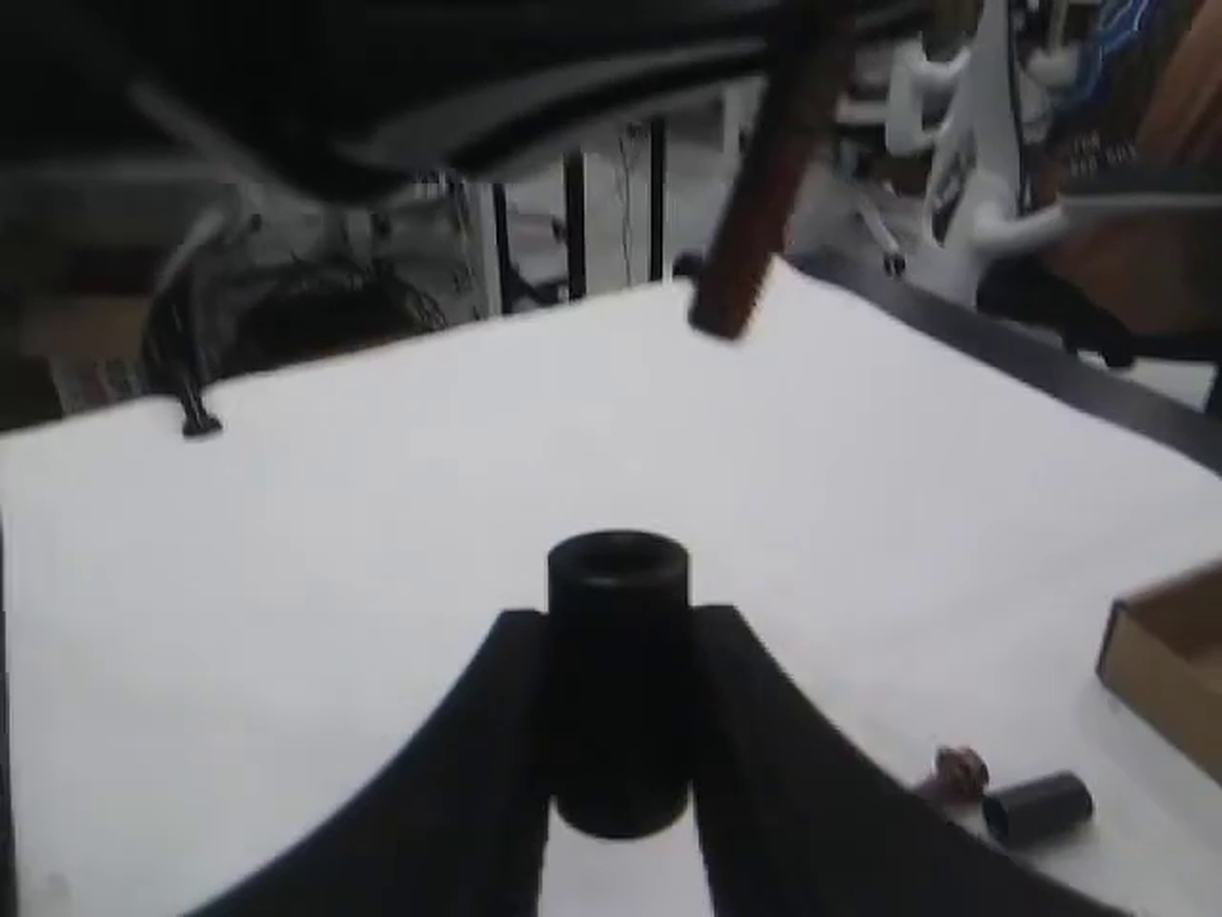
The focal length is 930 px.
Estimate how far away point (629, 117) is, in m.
0.130
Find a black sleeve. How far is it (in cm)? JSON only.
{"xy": [617, 671], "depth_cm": 10.4}
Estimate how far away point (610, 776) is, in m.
0.106
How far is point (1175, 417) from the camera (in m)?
0.594
